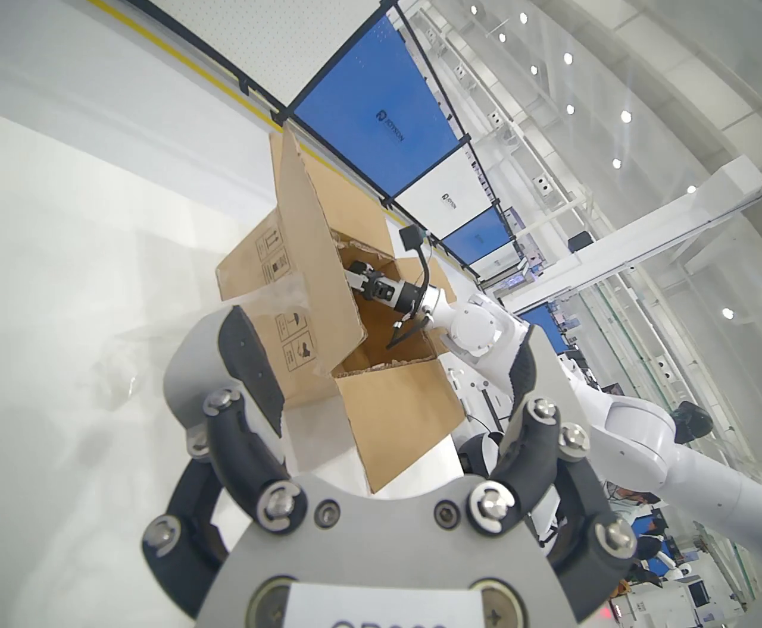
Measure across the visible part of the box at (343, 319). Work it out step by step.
Physical span ≈ 38.0 cm
Opposite edges: (269, 214), (432, 447)
Span in the image = sqrt((432 - 269)^2 + (447 - 214)^2) = 284 px
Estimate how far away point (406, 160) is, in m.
2.88
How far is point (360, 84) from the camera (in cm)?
209.2
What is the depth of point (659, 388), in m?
7.56
